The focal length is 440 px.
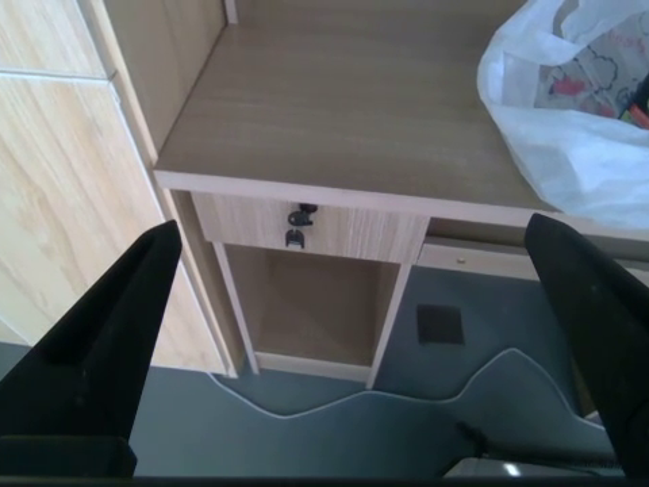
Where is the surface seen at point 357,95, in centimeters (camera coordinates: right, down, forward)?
(4.2, -19.6, 59.2)

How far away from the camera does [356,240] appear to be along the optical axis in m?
0.572

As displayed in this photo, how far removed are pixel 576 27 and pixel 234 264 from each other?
580mm

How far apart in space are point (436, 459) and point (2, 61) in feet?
3.354

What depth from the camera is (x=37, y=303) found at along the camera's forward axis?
80.5 cm

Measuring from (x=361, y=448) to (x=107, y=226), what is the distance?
0.726 metres

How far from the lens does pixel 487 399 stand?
105.7 cm

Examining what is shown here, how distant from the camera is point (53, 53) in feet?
1.298

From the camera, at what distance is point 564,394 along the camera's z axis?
107.2cm

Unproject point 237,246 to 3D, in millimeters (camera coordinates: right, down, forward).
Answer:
(-146, 6, 723)

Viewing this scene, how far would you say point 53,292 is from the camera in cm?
76.3

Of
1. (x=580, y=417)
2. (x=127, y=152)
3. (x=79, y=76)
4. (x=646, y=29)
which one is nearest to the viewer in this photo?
(x=79, y=76)

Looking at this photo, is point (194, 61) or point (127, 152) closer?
point (127, 152)

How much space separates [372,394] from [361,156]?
2.331ft

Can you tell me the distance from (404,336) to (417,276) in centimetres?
19.5

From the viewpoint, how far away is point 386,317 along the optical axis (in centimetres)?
79.0

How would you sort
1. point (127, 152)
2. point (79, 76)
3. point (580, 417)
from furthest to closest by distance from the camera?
point (580, 417) → point (127, 152) → point (79, 76)

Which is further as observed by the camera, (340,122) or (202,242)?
(202,242)

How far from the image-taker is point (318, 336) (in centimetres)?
99.7

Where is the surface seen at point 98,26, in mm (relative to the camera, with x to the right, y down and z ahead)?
(-200, -191, 383)

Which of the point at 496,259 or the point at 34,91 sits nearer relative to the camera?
the point at 34,91

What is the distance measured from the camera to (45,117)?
1.487 ft

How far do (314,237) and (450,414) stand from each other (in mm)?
686
